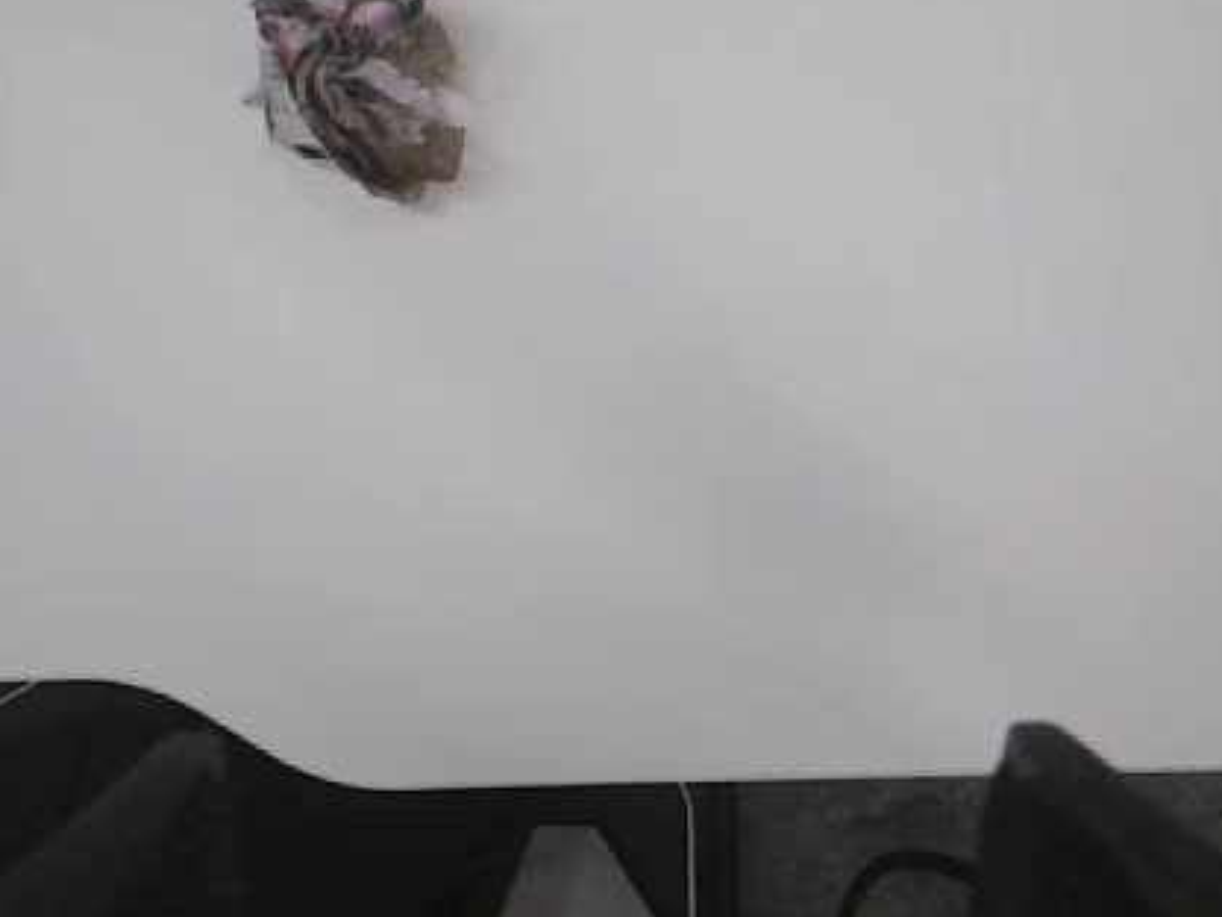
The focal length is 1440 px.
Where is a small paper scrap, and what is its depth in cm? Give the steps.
Location: (356, 60)
Edges: (259, 86), (442, 86)
Size in the image = 442 - 259 = 183 px
Actual size ≈ 3.7 cm
Depth = focal length × actual size / size in the image = 1440 × 3.7 / 183 = 29.1 cm
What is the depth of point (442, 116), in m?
0.285
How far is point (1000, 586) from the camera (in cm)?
28.0
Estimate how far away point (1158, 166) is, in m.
0.275
